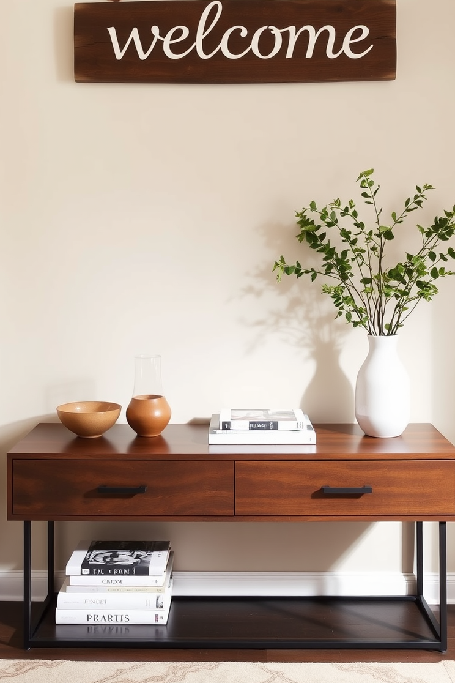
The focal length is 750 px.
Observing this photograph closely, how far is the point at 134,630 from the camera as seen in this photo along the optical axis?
2573 millimetres

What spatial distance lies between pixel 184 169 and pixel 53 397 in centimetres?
99

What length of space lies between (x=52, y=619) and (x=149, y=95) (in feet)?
6.28

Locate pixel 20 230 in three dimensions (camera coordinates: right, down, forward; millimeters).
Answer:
(-775, -416, 2767)

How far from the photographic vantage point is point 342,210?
105 inches

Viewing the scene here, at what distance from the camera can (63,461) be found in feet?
7.95

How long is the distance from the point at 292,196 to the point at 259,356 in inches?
23.9

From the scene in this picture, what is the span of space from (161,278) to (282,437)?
0.75 m

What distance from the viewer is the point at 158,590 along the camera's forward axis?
2.60 meters

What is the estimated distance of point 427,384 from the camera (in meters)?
2.81

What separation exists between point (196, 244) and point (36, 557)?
1.34 m

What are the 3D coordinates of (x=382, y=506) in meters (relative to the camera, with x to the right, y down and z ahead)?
(0.50, 0.53, 2.43)

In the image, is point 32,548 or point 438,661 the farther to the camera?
point 32,548

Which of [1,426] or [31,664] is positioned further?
[1,426]

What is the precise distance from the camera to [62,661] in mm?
2418

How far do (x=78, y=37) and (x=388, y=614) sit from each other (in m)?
2.36

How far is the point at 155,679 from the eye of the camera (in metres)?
2.31

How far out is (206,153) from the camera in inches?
108

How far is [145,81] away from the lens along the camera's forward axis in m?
2.69

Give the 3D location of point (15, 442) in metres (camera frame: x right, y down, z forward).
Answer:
(-0.80, 0.38, 2.85)
